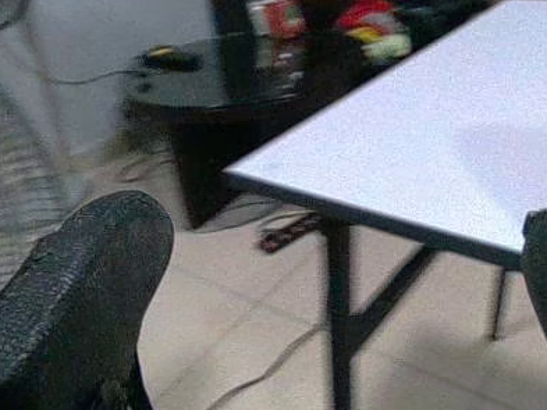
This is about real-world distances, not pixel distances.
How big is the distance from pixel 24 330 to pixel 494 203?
407 millimetres

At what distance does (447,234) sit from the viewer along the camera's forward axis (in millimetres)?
399

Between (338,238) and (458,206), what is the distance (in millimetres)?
133

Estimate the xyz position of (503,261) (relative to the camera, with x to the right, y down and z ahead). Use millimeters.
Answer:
(154, 38, 376)

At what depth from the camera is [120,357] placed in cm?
8.3

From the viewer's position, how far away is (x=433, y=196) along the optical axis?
44.1cm

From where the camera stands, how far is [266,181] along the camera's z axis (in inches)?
19.68

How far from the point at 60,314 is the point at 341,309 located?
0.525 m

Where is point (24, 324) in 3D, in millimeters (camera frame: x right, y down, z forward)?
(-27, 13, 63)

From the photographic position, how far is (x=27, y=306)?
0.065 metres

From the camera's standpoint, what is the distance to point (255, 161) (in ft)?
1.758

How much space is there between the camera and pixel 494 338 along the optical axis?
1.058 m

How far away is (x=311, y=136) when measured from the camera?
56.8cm

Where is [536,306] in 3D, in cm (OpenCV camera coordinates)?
(4.4, 1.7, 9.4)

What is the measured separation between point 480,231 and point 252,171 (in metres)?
0.213

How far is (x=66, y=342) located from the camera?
0.066 m

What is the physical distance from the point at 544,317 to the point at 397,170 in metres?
0.401
